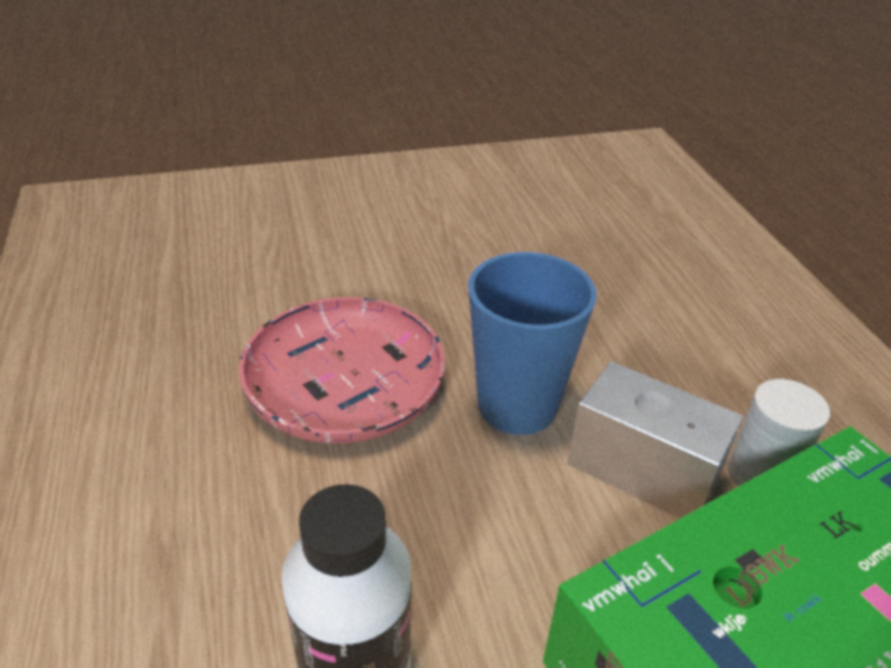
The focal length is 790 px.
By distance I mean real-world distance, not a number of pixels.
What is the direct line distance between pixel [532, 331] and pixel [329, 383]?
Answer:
0.141 m
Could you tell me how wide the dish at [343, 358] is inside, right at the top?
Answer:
0.113 m
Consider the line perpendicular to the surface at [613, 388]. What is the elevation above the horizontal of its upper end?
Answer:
90°
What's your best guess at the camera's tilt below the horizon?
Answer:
40°
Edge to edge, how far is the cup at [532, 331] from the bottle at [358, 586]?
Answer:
0.122 m
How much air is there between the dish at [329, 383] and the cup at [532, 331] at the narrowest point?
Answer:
0.019 m
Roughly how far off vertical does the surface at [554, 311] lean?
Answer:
7°
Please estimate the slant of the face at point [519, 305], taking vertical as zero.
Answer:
7°
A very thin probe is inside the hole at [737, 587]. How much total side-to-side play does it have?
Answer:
0.018 m
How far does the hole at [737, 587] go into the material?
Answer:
0.010 m
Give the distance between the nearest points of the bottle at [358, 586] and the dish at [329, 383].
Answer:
0.093 m
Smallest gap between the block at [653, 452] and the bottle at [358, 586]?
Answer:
0.131 m
